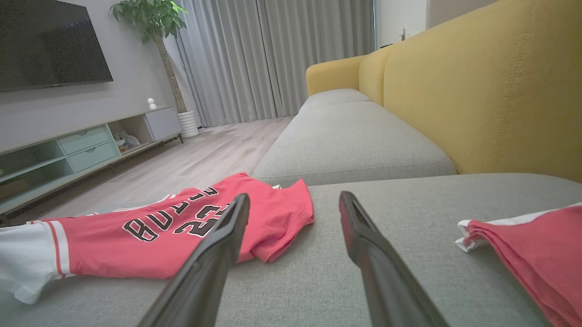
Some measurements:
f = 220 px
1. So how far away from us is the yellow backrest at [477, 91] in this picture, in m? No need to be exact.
0.49 metres
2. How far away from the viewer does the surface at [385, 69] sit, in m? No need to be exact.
1.35 metres
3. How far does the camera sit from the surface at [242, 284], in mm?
233 millimetres
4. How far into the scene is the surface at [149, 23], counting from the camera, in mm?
2592 millimetres
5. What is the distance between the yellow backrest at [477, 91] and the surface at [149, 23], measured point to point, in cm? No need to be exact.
342 centimetres
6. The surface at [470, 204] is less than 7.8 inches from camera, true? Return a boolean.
false
